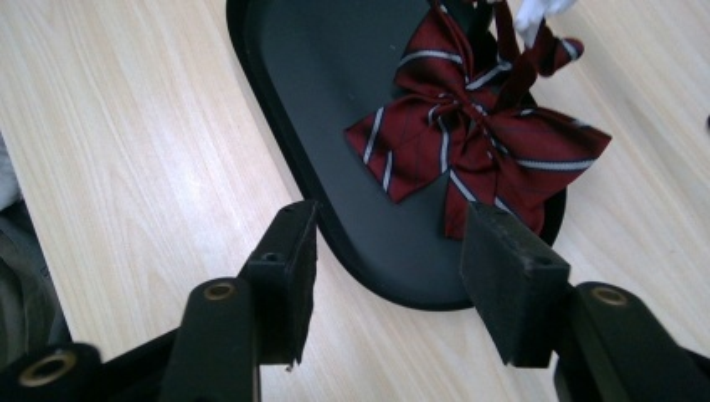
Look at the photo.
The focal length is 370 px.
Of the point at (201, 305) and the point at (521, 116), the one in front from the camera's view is the point at (201, 305).
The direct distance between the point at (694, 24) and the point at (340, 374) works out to 346 millimetres.
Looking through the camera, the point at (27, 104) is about 289 millimetres away.
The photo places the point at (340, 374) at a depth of 239 millimetres.
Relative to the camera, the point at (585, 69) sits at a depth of 259 millimetres.
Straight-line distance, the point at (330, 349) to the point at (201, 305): 195 millimetres.
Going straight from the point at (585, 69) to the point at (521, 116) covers 106 millimetres.
